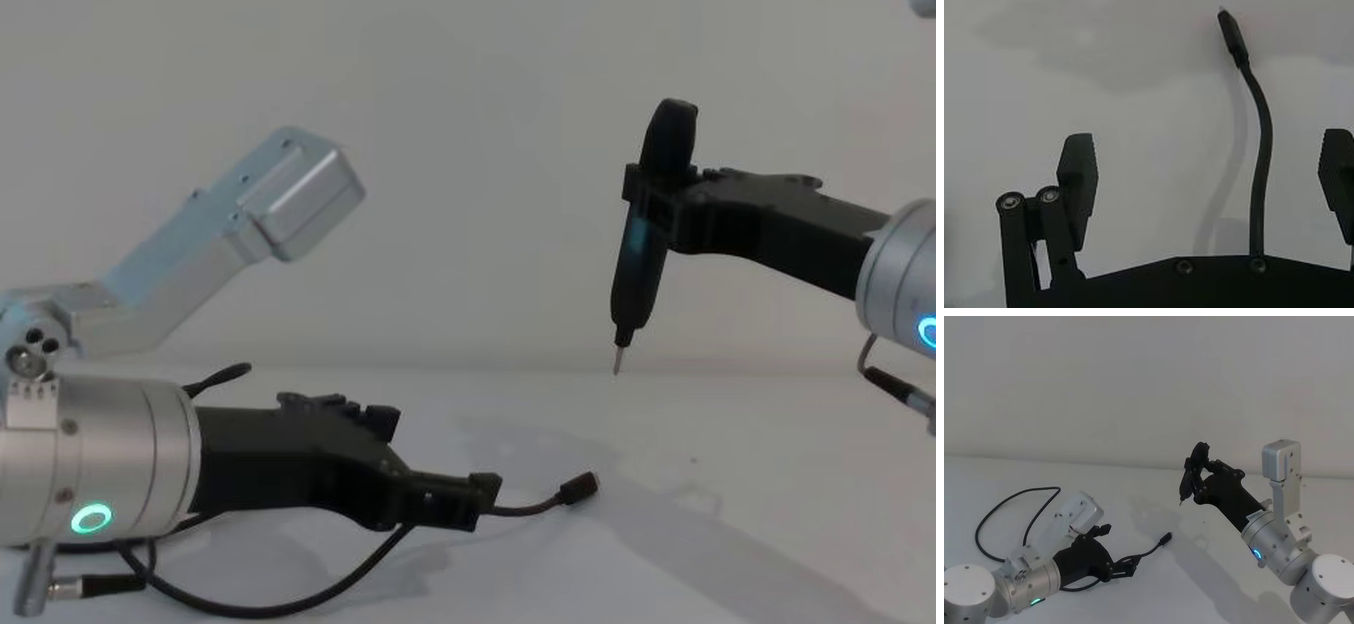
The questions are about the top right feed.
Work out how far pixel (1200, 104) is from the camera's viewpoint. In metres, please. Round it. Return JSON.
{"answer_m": 0.26}
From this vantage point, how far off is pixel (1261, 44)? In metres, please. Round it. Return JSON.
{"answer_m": 0.26}
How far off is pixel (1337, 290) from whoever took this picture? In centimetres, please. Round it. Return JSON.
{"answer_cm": 10}
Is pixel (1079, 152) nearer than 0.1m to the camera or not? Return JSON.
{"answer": false}
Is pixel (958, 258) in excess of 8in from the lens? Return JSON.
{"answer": true}
